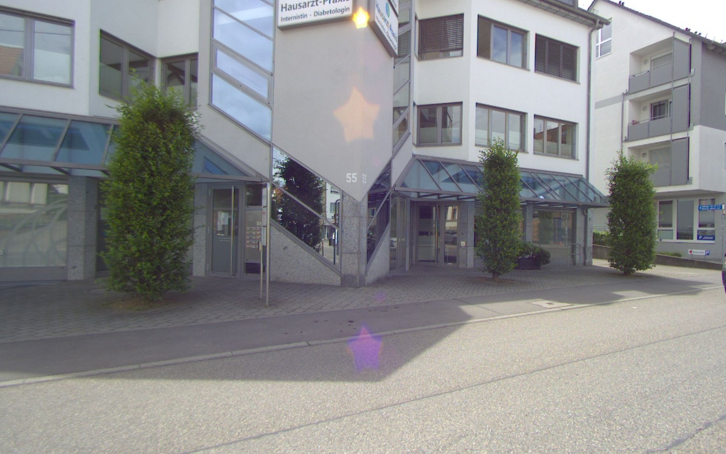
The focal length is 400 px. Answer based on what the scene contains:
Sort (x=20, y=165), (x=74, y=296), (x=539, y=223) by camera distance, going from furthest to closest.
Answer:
(x=539, y=223) > (x=20, y=165) > (x=74, y=296)

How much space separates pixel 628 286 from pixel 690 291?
1411 millimetres

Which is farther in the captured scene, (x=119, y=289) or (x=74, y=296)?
(x=74, y=296)

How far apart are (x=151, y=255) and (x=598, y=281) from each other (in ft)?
36.7

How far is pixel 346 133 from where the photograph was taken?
9303 mm

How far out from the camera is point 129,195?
708cm

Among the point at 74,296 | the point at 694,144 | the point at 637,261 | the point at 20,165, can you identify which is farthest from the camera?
the point at 694,144

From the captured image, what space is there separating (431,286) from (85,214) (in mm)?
8595

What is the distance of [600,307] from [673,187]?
19.7m

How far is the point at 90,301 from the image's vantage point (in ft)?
24.6

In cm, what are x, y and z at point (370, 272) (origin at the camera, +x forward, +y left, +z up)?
(1017, -19, -110)

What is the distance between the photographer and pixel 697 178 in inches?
842

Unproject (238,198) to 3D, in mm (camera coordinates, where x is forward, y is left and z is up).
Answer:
(10345, 3143, 682)

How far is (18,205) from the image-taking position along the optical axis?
9.74 metres

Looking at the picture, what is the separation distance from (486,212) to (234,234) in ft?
23.1

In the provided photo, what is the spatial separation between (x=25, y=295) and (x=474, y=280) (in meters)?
9.79

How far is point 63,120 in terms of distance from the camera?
379 inches

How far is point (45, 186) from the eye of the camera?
9954 mm

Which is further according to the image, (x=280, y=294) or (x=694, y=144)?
(x=694, y=144)

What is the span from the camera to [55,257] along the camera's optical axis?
10020 millimetres

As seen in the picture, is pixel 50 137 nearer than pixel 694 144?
Yes

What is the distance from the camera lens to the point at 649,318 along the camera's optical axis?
22.6 feet

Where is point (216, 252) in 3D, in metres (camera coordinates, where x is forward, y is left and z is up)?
(10.92, 3.90, -0.67)
